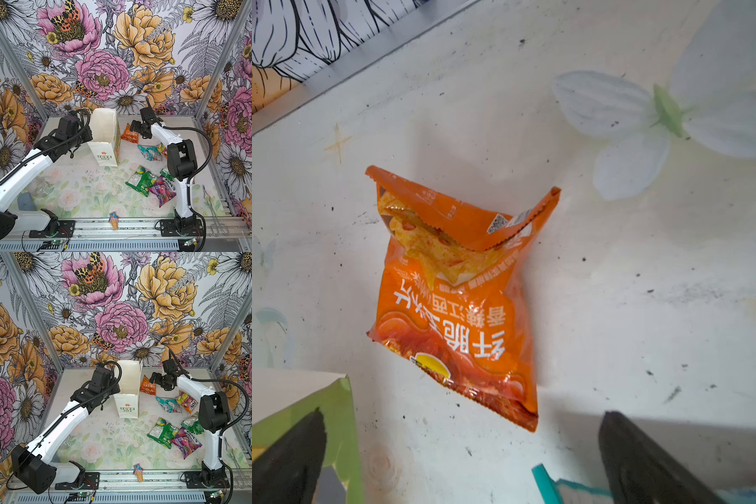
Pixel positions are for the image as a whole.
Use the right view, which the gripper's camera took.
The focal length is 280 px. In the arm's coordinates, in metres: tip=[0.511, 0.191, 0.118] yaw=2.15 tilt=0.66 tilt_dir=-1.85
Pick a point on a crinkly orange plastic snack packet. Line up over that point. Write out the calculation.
Crinkly orange plastic snack packet: pixel (455, 305)
Where the gripper would land: (512, 370)
Error right in the picture ~ -0.023 m
Error up in the picture ~ 0.033 m
Picture right, in the arm's axes = (cos(yaw), sin(yaw)) = (cos(2.15), sin(2.15)) = (-0.547, 0.837)
Picture up, in the arm's axes = (-sin(yaw), cos(yaw)) = (-0.837, -0.547)
Move = error right * picture right + error up * picture up = -0.023 * (-0.547, 0.837) + 0.033 * (-0.837, -0.547) = (-0.015, -0.037) m
Target = tip + move = (0.511, 0.191) + (-0.015, -0.037) = (0.496, 0.154) m
Distance to move = sqrt((-0.015)**2 + (-0.037)**2) = 0.040 m
Lined up already (within 0.02 m)? 0.040 >= 0.02, so no
